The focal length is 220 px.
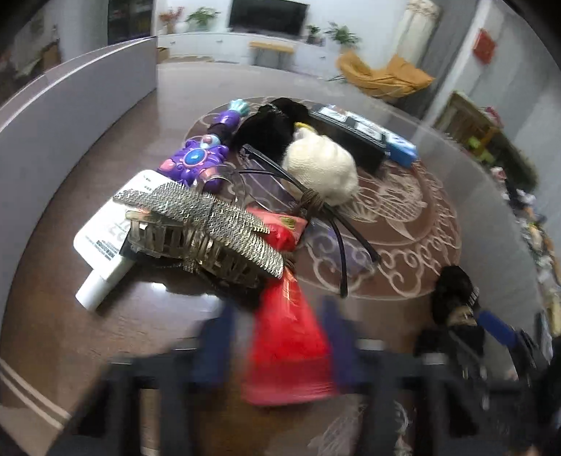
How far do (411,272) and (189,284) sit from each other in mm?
181

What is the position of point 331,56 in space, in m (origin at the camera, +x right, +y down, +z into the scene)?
(0.629, -2.107, 2.099)

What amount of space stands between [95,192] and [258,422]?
21.5 cm

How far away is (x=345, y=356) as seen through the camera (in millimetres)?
72

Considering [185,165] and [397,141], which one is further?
[397,141]

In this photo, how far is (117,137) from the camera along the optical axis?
194mm

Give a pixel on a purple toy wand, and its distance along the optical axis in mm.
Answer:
[201, 156], 160 mm

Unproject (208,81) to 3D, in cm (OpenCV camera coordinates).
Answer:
(-12.5, -26.4, 32.3)

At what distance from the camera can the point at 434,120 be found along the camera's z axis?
192.4 centimetres

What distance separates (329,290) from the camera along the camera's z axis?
14.7cm

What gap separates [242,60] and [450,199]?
283.6 cm

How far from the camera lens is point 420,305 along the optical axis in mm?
157

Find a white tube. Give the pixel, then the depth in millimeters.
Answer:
(103, 247), 112 millimeters

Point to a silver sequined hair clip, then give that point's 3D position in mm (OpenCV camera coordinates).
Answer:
(205, 225), at (-36, -2, 105)

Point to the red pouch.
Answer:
(287, 341)

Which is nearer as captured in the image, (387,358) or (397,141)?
(387,358)

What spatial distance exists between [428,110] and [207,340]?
2968 millimetres

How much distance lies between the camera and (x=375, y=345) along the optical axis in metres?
0.07

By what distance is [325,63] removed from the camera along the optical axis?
2.17 m

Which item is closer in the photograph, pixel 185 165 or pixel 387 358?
pixel 387 358

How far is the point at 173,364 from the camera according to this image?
62mm

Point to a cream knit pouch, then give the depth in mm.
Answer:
[321,167], 160 mm
